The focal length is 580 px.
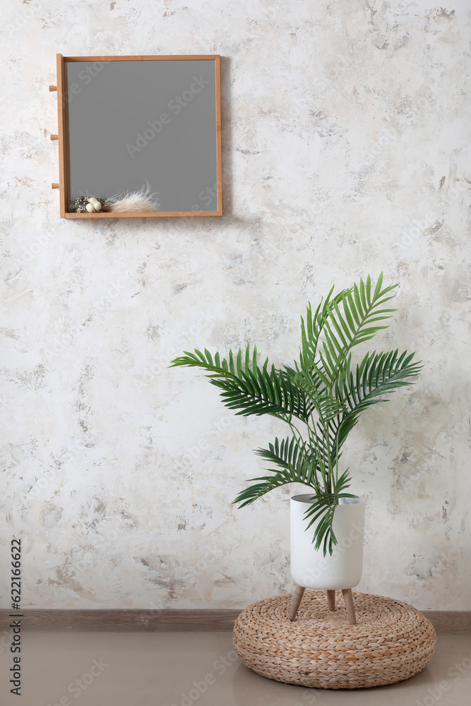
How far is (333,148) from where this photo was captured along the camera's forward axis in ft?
6.76

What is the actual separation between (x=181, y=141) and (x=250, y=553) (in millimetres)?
1492

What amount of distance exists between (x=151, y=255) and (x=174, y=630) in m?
1.35

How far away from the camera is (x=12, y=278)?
2100 mm

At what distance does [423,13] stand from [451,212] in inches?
27.6

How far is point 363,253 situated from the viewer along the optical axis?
6.79 ft

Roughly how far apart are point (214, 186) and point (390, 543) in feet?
4.66

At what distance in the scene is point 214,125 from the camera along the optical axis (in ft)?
6.70

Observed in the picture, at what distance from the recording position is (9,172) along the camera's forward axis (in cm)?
209

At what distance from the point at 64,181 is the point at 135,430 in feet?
3.01

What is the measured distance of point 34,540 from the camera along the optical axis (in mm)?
2111

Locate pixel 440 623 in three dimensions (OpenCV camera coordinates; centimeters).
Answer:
(73, 97, 208)

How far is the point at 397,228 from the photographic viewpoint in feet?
6.77

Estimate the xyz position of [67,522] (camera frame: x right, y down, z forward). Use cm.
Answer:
(-61, 62, 211)

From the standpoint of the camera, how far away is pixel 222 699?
1658 millimetres

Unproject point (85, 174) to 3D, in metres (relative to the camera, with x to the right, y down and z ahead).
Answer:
(-0.53, -0.63, 2.05)

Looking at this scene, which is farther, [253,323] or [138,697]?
[253,323]

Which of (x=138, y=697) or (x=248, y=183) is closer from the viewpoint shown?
(x=138, y=697)

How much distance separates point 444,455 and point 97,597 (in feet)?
4.46

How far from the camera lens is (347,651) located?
5.44ft
